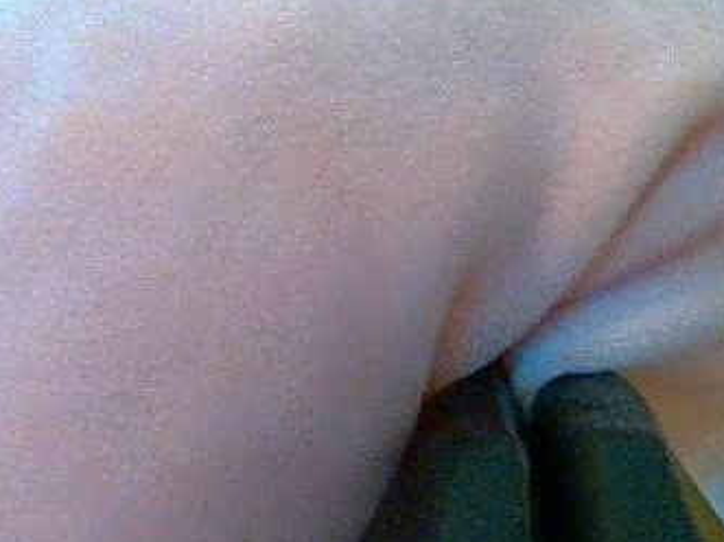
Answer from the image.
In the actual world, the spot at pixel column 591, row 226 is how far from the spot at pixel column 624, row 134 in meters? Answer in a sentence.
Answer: Taking depth into account, the spot at pixel column 591, row 226 and the spot at pixel column 624, row 134 are 0.010 metres apart.
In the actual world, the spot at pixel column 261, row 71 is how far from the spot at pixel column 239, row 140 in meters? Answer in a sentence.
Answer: Taking depth into account, the spot at pixel column 261, row 71 and the spot at pixel column 239, row 140 are 0.007 metres apart.
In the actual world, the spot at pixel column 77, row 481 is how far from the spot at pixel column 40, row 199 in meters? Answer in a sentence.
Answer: Taking depth into account, the spot at pixel column 77, row 481 and the spot at pixel column 40, row 199 are 0.022 metres apart.
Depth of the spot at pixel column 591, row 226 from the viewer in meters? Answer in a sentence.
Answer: From the viewpoint of this photo, the spot at pixel column 591, row 226 is 0.087 metres away.
